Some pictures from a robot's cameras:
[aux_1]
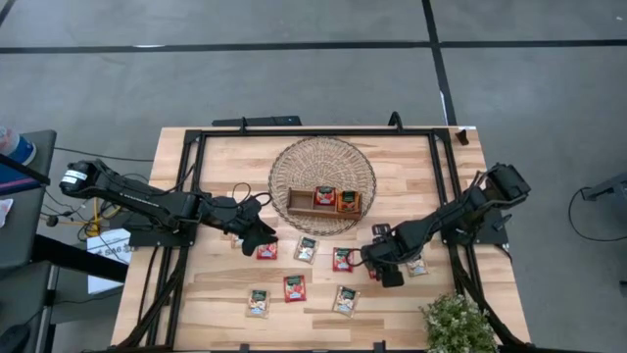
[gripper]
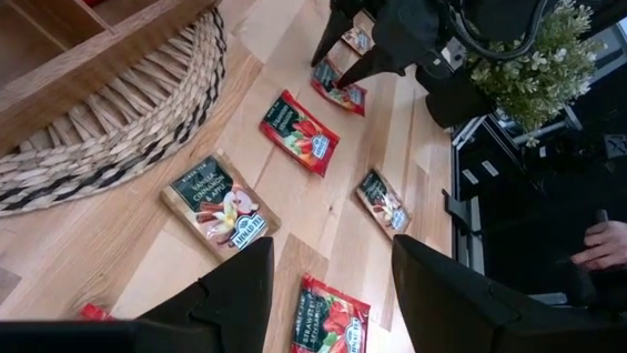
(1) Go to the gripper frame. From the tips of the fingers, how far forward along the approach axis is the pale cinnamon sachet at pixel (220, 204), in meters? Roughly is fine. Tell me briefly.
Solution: 0.14 m from the fingertips.
